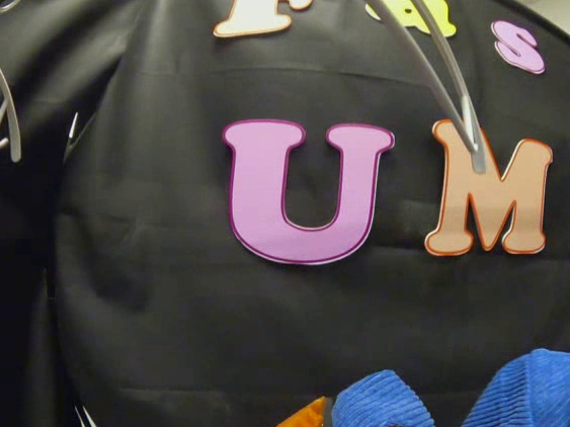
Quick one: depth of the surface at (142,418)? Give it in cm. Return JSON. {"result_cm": 46.2}
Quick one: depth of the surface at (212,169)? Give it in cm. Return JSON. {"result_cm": 56.0}
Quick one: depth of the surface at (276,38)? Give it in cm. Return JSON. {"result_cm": 57.1}
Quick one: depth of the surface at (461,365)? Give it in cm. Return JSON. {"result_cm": 51.3}
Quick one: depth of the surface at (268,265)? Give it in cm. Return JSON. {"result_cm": 55.0}
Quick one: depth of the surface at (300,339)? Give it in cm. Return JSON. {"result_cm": 53.0}
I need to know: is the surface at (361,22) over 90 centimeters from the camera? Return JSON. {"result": false}
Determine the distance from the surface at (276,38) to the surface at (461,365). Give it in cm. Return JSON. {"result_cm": 84.1}
